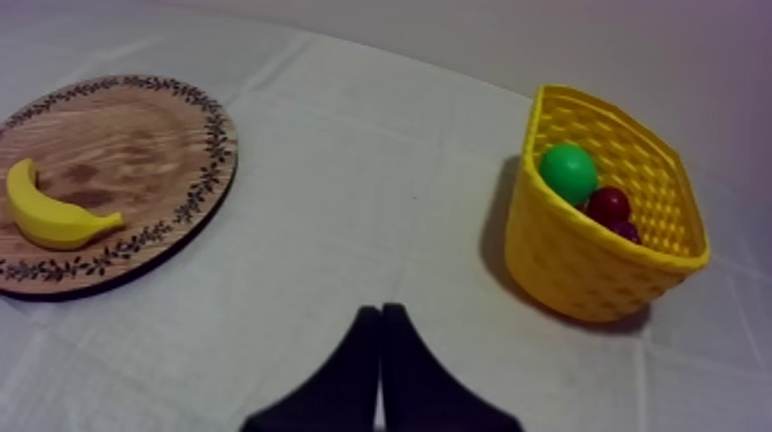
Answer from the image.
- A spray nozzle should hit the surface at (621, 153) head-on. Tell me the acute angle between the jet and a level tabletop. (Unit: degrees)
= 8
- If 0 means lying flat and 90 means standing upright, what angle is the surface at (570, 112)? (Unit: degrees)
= 87
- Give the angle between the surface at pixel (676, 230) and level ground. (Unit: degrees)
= 80
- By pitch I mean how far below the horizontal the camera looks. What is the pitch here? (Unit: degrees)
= 44
